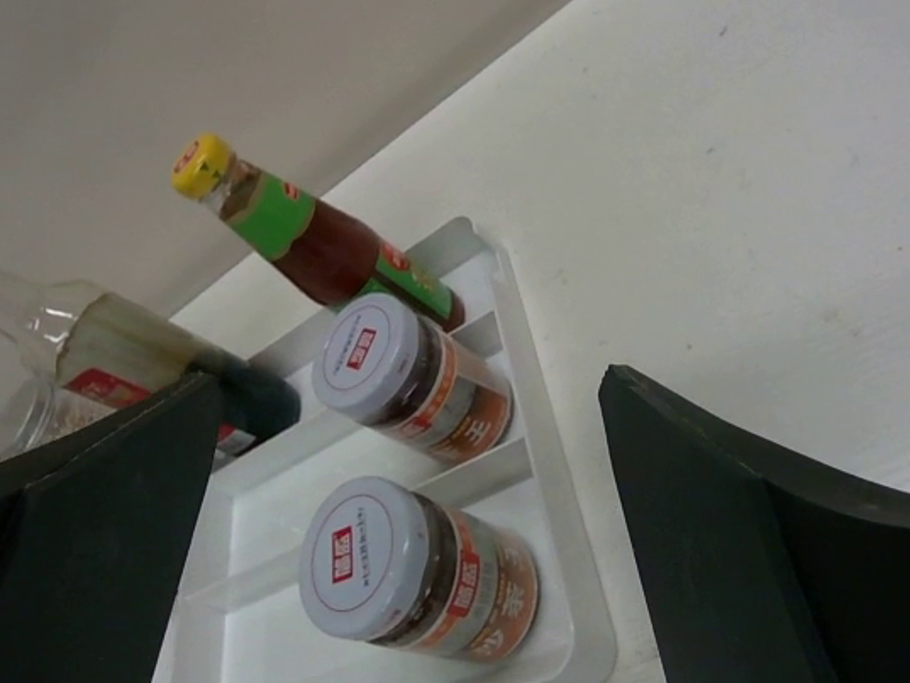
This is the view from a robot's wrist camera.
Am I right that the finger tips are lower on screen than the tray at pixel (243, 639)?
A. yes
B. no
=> B
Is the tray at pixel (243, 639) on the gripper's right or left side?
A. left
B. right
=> A
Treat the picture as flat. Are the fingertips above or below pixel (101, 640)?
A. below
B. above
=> B
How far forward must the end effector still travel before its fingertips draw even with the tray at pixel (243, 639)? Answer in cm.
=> 2.2 cm
